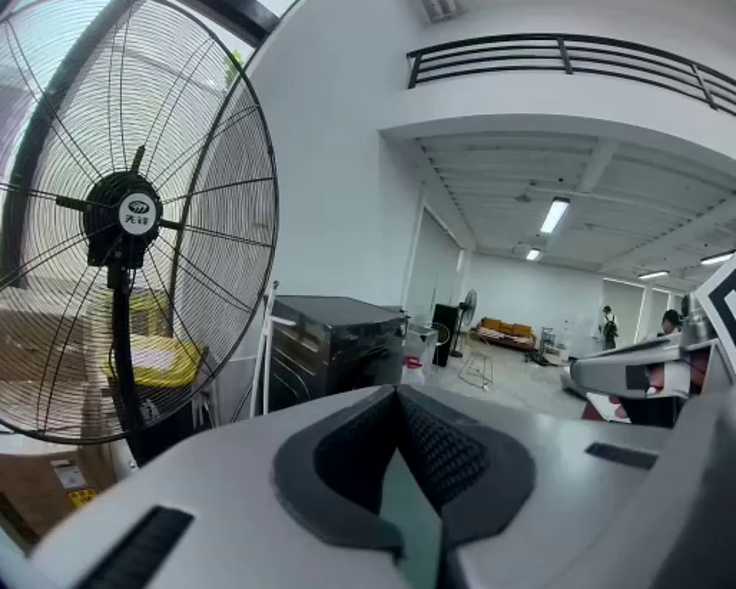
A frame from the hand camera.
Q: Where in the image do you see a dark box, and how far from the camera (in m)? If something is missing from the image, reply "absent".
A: 334,347, 0.73 metres
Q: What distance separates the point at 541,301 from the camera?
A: 4.86 metres
